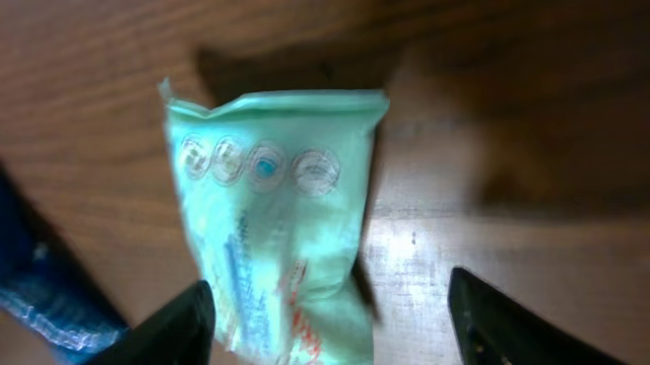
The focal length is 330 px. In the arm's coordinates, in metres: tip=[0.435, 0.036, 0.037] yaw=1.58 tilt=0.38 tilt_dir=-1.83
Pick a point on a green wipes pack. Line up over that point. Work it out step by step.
Green wipes pack: pixel (269, 152)
Spot straight below the gripper: (350, 254)
Offset right in the image ≈ -0.025 m
Offset up in the image ≈ 0.038 m
Image right, in the arm's axes = (cos(yaw), sin(yaw)) = (cos(1.58), sin(1.58)) = (-0.009, 1.000)
Image up, in the arm's axes = (-sin(yaw), cos(yaw)) = (-1.000, -0.009)
Move = offset right * image right + offset up * image up = -0.025 * (-0.009, 1.000) + 0.038 * (-1.000, -0.009) = (-0.038, -0.025) m
Goal = tip + move = (0.435, 0.036) + (-0.038, -0.025) = (0.397, 0.011) m
Length of the move = sqrt((-0.038)^2 + (-0.025)^2) = 0.045 m
Lined up already (within 0.02 m)? 0.045 >= 0.02, so no
